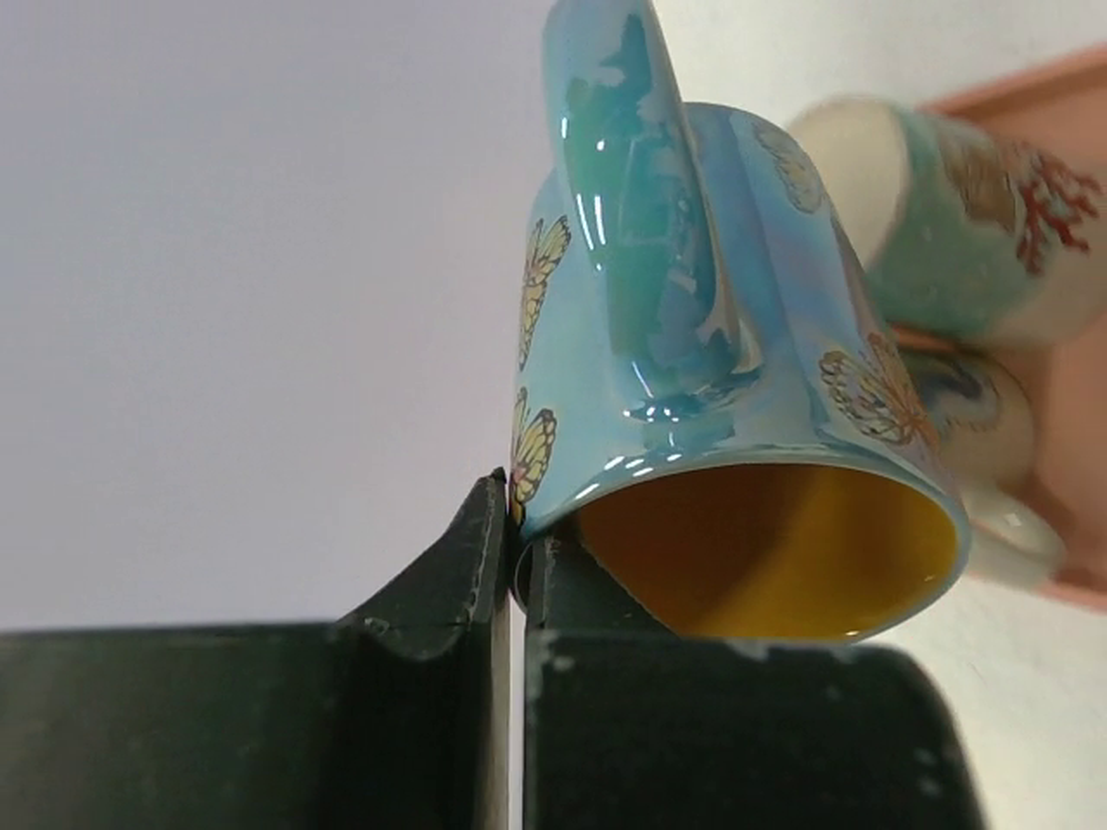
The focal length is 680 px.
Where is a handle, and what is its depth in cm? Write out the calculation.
Location: (620, 134)
Endpoints: (576, 218), (699, 182)
Size in pixels = sqrt((699 - 576)**2 + (218 - 182)**2) = 128 px
Real size ~ 1.8 cm
Distance = focal length * real size / size in pixels = 680 * 1.8 / 128 = 9.6 cm
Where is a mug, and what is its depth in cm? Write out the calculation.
Location: (978, 232)
Endpoints: (917, 327), (973, 126)
Size in pixels = sqrt((973 - 917)**2 + (327 - 126)**2) = 209 px
Real size ~ 7.5 cm
Distance = focal length * real size / size in pixels = 680 * 7.5 / 209 = 24.4 cm
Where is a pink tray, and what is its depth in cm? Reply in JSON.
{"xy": [1050, 104], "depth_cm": 30.8}
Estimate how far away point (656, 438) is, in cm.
10.3
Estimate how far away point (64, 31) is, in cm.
47.2
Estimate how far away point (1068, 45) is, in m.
0.317
